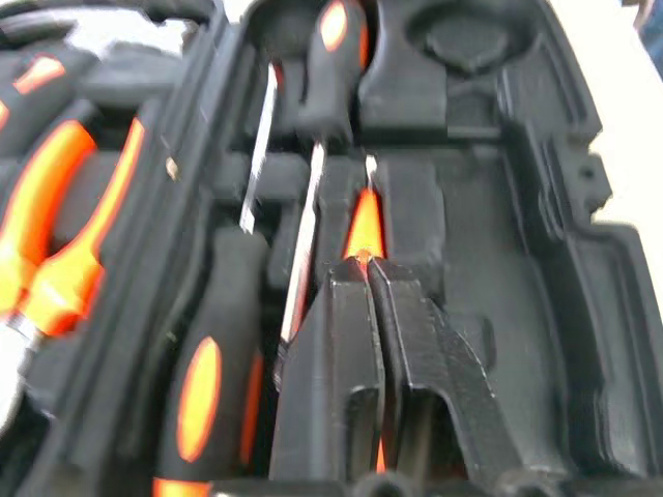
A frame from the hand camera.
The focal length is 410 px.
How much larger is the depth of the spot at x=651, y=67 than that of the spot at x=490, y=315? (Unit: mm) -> 62 mm
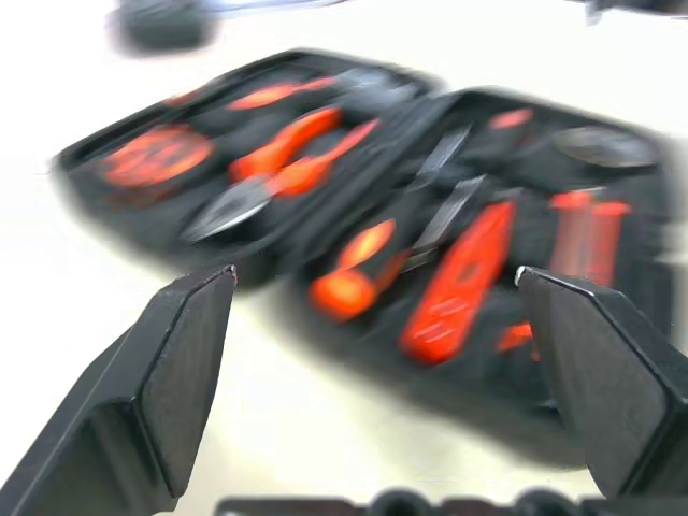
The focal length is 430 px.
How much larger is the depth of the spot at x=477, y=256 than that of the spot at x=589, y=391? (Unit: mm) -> 102 mm
